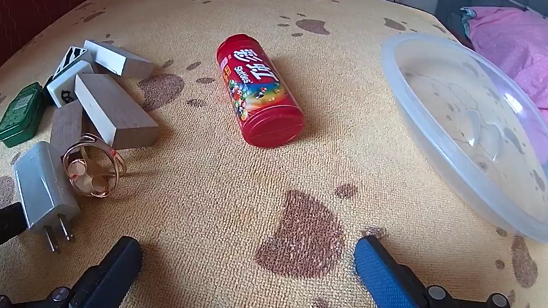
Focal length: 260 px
The red candy tube has a width of 3 centimetres.
The depth of the red candy tube is 12 centimetres.
